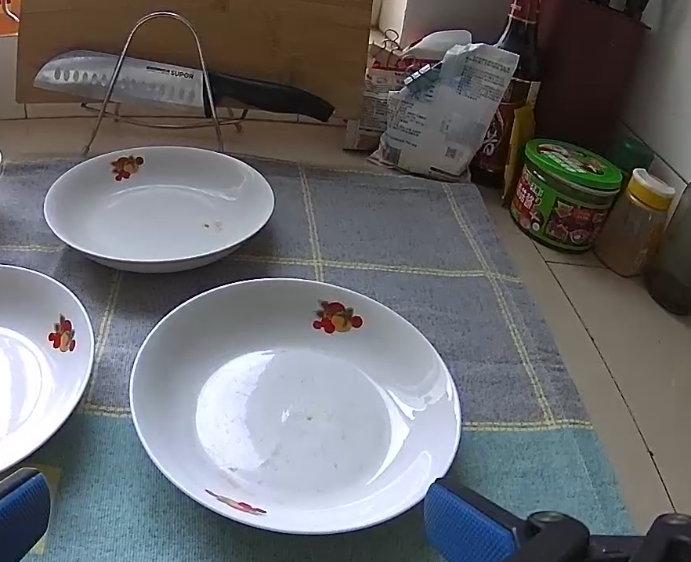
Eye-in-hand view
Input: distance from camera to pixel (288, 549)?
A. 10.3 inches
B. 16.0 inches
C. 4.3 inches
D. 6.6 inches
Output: A. 10.3 inches
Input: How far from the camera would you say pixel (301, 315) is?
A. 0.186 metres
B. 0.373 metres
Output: B. 0.373 metres
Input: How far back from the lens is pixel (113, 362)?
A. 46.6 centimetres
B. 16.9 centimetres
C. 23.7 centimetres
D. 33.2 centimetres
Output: D. 33.2 centimetres
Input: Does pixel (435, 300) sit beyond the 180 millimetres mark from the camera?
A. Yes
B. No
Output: A. Yes
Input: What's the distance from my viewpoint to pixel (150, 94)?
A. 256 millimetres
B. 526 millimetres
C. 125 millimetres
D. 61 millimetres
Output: B. 526 millimetres
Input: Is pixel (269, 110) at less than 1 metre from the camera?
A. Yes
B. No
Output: A. Yes
